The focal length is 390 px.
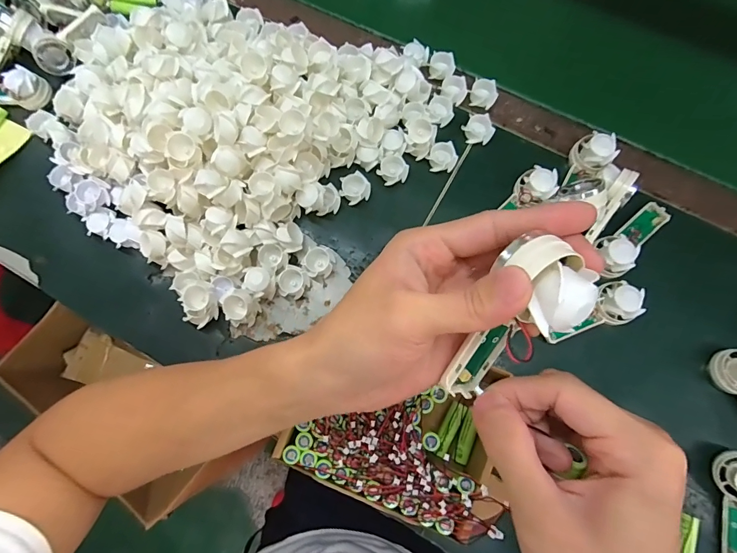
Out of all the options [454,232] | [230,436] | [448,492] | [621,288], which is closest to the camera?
[454,232]

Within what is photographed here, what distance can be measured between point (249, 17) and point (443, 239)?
0.425 meters

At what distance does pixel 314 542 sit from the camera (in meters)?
0.467

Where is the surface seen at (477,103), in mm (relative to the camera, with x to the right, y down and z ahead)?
(118, -187, 427)

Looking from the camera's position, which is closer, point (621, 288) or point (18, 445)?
point (18, 445)

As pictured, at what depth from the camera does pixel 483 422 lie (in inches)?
7.42

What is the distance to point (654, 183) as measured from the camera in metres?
0.414

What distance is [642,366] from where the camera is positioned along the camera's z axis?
37.4 centimetres

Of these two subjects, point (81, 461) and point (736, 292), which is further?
point (736, 292)

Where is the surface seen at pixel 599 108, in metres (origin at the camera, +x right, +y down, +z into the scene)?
(0.977, -0.712, 1.669)

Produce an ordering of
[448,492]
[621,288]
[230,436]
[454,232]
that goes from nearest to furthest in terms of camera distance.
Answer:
1. [454,232]
2. [230,436]
3. [448,492]
4. [621,288]

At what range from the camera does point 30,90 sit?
1.427 feet

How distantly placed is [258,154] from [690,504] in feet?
1.647

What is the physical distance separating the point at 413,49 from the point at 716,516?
53.0cm

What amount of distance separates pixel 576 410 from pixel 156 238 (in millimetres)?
377

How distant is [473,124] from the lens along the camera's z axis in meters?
0.421

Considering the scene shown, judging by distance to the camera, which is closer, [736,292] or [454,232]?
[454,232]

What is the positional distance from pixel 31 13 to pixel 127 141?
0.803 ft

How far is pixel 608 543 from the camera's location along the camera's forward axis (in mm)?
150

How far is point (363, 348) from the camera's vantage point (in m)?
0.179

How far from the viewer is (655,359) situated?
37.0cm

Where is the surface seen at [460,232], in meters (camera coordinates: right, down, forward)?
(0.044, -0.021, 0.189)

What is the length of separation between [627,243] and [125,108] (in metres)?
0.488
